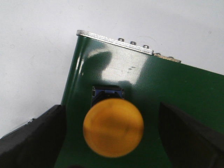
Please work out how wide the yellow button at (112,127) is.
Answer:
3.9 cm
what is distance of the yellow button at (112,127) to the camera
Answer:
Maybe 10.6 cm.
